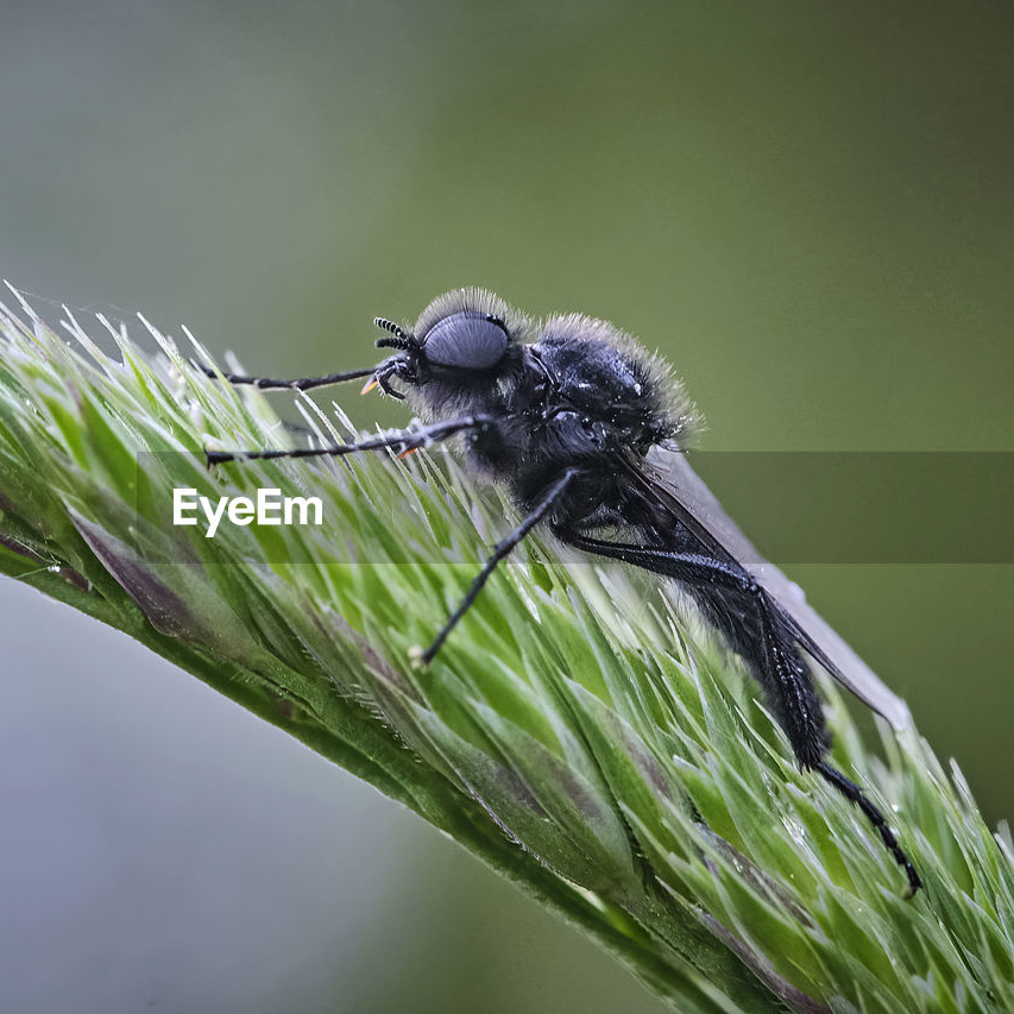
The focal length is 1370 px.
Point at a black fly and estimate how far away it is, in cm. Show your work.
Location: (603, 484)
Endpoints: (377, 320), (919, 880)
Size in pixels = √((919 - 377)² + (880 - 320)²) = 779 px
Physical size ≈ 1.2 cm
Depth = focal length × physical size / size in pixels = 1370 × 1.2 / 779 = 2.1 cm
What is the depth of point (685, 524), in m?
0.021
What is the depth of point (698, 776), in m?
0.014
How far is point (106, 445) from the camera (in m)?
0.014
